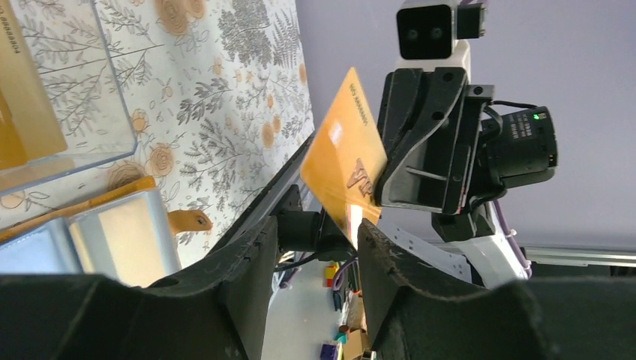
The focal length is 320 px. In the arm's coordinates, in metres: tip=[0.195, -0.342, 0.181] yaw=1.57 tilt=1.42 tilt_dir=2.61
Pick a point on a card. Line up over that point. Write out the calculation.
Card: at (345, 157)
Where the gripper would land: (63, 224)
Error right in the picture ≈ -0.013 m (measured parallel to the ground, though from here the point appears right of the landing spot)
Error up in the picture ≈ 0.028 m
Picture right, in the arm's axes = (cos(yaw), sin(yaw)) = (cos(1.57), sin(1.57)) = (0.001, 1.000)
Picture up, in the arm's axes = (-sin(yaw), cos(yaw)) = (-1.000, 0.001)
Move = error right × picture right + error up × picture up = -0.013 × (0.001, 1.000) + 0.028 × (-1.000, 0.001) = (-0.028, -0.013) m
Goal = tip + move = (0.195, -0.342) + (-0.028, -0.013) = (0.167, -0.355) m
Distance to move = √((-0.028)² + (-0.013)²) = 0.031 m
Lined up to begin with (within 0.02 m)? 0.031 ≥ 0.02, so no
